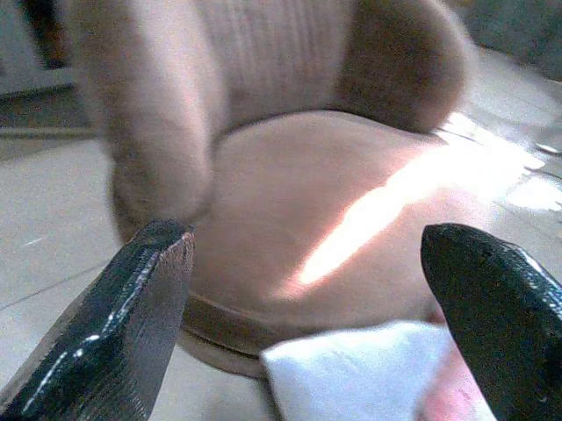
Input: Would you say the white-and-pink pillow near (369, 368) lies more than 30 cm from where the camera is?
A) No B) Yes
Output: B
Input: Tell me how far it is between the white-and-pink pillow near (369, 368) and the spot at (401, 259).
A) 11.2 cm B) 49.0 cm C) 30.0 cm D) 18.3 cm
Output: D
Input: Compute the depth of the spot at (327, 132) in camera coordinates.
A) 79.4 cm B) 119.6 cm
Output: A
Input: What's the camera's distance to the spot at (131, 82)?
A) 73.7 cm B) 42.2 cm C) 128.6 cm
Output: B
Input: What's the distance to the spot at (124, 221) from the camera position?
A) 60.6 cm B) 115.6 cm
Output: A
